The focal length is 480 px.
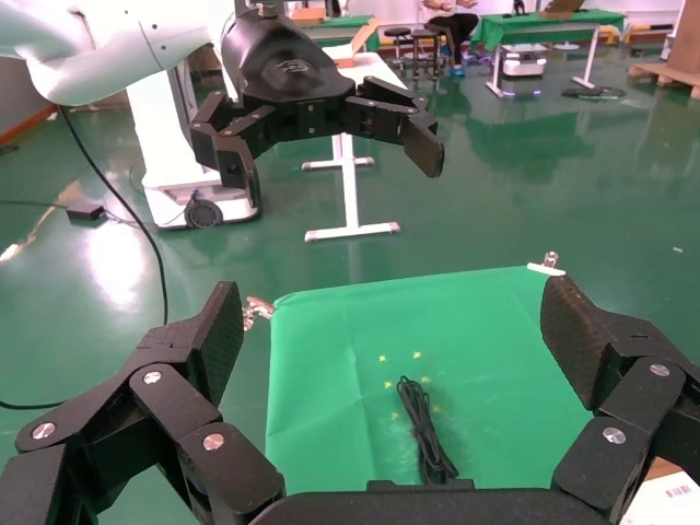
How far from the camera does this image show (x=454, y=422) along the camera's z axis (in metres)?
0.695

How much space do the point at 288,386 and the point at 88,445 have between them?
705 millimetres

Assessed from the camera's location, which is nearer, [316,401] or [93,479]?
[93,479]

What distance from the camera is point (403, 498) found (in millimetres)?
68

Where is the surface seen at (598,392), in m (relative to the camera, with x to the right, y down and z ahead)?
(0.062, 0.032, 0.117)

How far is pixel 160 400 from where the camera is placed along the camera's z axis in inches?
3.70

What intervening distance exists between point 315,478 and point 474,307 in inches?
17.86

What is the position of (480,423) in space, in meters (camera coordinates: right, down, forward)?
(0.192, 0.236, 0.690)

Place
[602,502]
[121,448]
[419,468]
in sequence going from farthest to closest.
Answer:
[419,468] → [121,448] → [602,502]

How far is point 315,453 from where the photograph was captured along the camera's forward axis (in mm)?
664

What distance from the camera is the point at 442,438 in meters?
0.674

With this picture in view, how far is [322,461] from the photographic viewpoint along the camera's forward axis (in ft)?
2.140

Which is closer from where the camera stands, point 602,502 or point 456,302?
point 602,502

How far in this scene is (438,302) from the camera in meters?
0.939

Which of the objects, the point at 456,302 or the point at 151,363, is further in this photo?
the point at 456,302

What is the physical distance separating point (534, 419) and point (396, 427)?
0.204 meters

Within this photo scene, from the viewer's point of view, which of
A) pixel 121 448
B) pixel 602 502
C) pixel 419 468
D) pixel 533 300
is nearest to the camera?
pixel 602 502

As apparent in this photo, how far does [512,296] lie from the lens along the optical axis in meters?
0.941

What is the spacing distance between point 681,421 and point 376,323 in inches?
31.74

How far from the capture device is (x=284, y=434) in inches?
27.29

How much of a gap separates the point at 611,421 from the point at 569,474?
1.7 cm

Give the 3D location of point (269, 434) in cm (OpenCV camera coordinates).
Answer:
(-11.7, 25.2, 69.6)
